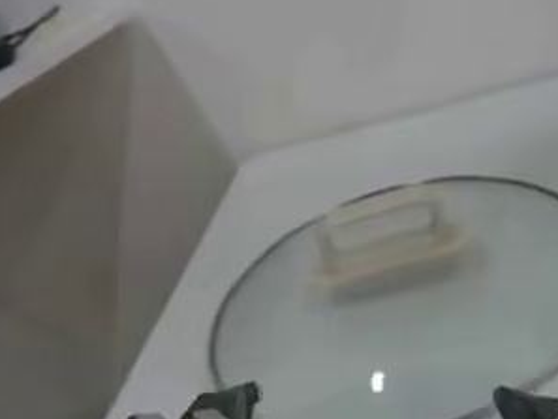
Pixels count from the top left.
depth at pixel (8,141) ... 81 cm
closest between pixel (342,166) and pixel (495,211) ... pixel (495,211)
pixel (423,226) distance to camera ... 40 cm
pixel (431,130) distance from lens ... 63 cm
sensor-to-pixel (532,104) distance ... 59 cm
camera depth of pixel (451,376) ... 33 cm
